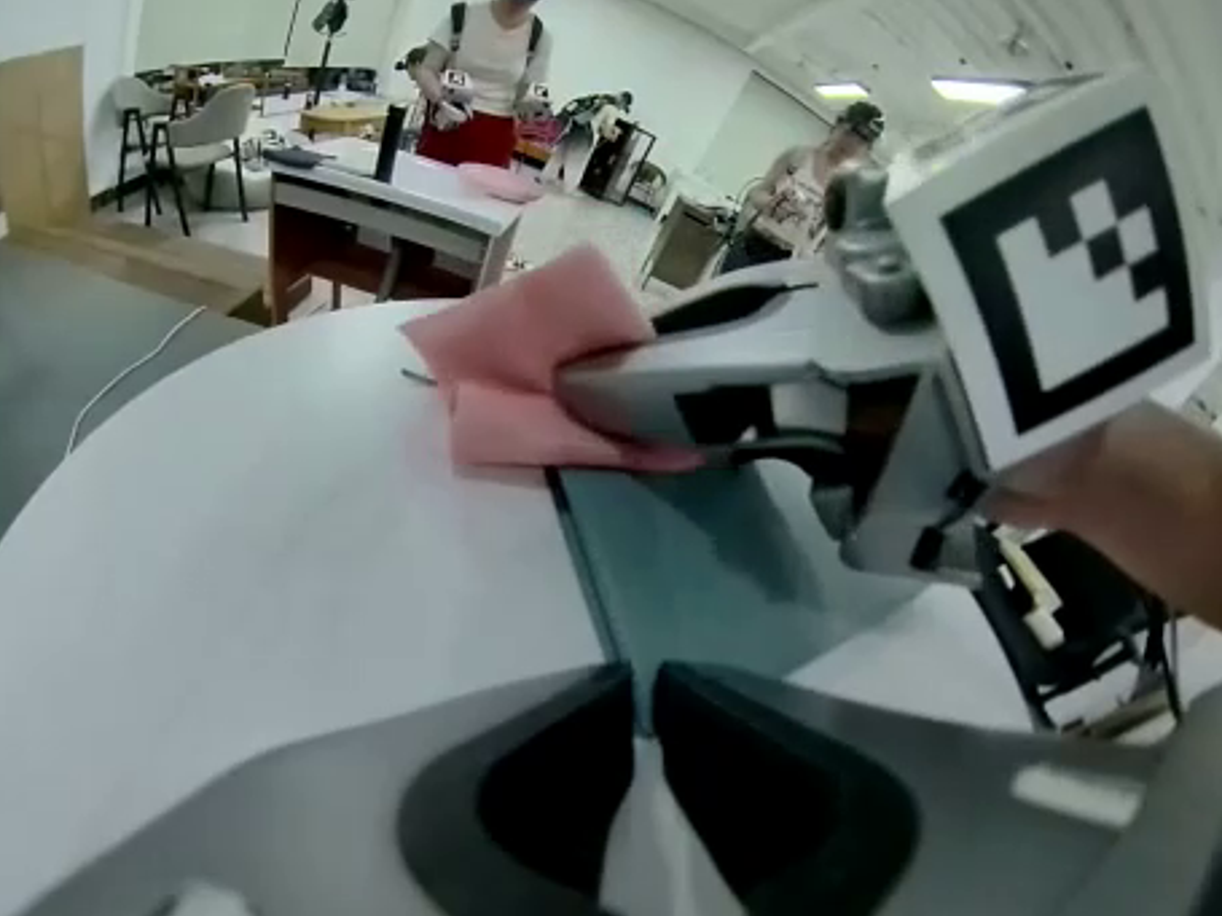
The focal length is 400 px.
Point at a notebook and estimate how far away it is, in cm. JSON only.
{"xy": [699, 560], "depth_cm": 14.3}
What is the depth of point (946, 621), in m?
0.211
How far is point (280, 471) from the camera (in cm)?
10.9
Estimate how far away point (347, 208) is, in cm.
72.4
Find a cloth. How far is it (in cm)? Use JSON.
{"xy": [527, 355], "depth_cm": 14.8}
